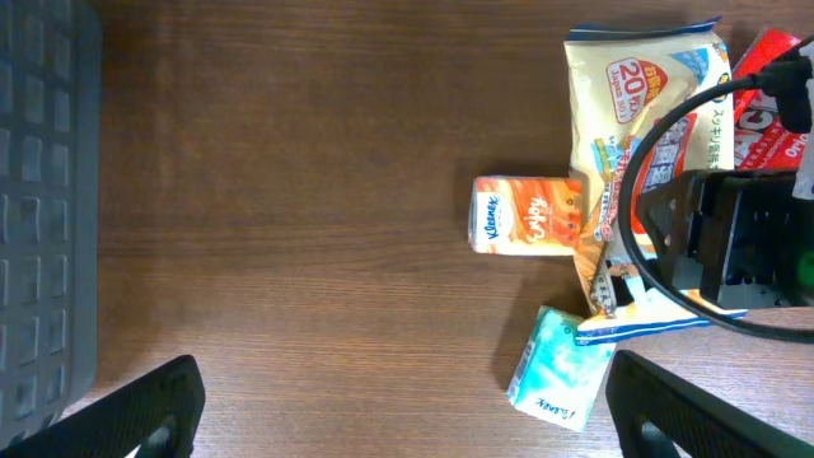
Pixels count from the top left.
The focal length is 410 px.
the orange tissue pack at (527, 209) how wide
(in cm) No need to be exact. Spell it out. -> Five centimetres.
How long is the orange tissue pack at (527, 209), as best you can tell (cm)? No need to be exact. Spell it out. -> Eight centimetres.
